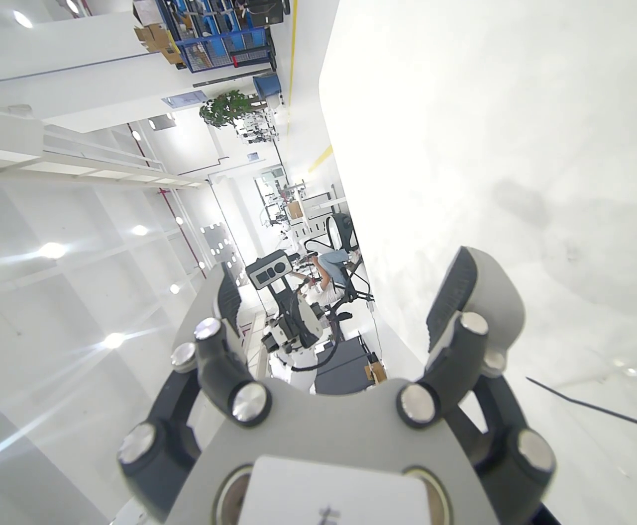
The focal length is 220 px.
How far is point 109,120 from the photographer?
4211 mm

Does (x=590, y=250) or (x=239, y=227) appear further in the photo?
(x=239, y=227)

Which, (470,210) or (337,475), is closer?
(337,475)

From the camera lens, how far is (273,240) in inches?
245.29

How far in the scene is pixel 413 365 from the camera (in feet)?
8.591

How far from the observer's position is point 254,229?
630.1 cm

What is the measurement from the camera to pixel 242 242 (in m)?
6.374

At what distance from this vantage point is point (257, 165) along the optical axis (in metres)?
6.324

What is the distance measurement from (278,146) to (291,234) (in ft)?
14.054

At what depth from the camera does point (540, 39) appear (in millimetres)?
115

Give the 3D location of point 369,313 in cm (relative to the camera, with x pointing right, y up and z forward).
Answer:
(57.7, -124.3, 402.4)

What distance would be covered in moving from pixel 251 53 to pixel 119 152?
3.714 meters

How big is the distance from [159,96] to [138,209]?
2.459m

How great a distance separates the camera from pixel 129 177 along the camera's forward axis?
197.68 inches

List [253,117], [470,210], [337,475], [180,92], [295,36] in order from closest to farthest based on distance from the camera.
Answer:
[337,475] → [470,210] → [295,36] → [180,92] → [253,117]

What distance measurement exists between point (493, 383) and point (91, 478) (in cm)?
553.1

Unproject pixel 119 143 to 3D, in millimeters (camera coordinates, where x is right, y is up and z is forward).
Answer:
(-5008, 2348, 5092)

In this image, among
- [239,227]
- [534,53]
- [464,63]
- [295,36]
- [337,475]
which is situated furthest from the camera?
[239,227]

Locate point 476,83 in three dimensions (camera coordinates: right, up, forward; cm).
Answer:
(9.7, 11.3, 15.4)

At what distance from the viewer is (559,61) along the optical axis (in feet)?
0.362

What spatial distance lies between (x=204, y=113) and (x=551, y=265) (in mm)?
6378

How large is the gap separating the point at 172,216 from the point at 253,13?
16.386 feet

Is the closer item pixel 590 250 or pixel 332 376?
pixel 590 250
